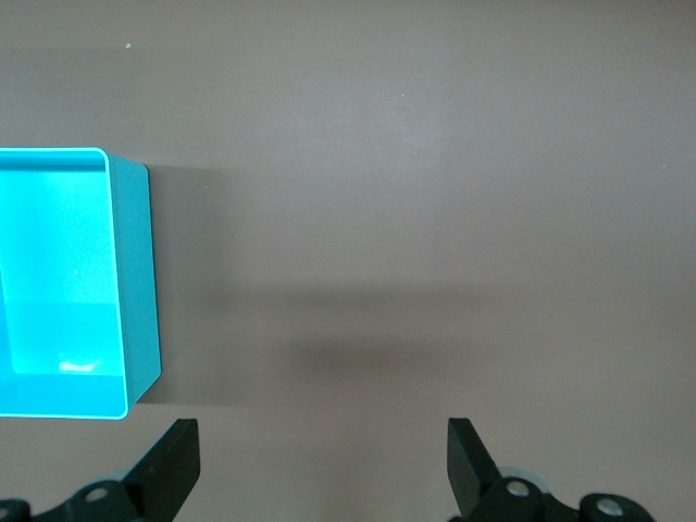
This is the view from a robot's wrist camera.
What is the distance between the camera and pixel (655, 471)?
Pixel (655, 471) sits about 59.6 centimetres away.
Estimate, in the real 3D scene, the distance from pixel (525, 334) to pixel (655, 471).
I'd say 28.1 centimetres.
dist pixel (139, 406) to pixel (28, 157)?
Close to 36.3 centimetres.
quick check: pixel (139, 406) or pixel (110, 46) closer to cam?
I'd say pixel (110, 46).
